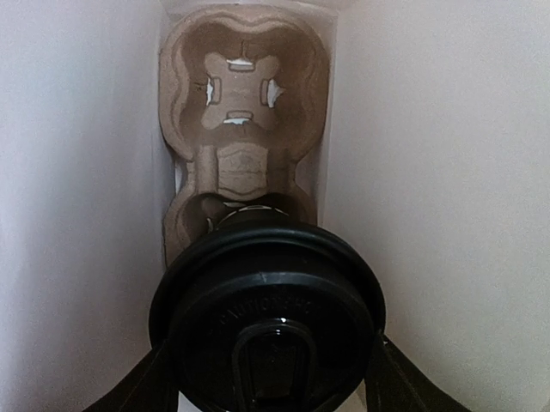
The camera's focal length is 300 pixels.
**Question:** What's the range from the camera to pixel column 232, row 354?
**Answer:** Estimated at 8.4 cm.

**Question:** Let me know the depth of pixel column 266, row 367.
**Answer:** 8.7 cm.

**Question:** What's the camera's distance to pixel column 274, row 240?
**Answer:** Looks like 9.3 cm.

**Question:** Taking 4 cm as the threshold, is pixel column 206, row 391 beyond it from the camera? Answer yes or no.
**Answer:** yes

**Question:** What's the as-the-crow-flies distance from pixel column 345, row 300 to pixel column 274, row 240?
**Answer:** Around 2.9 cm.

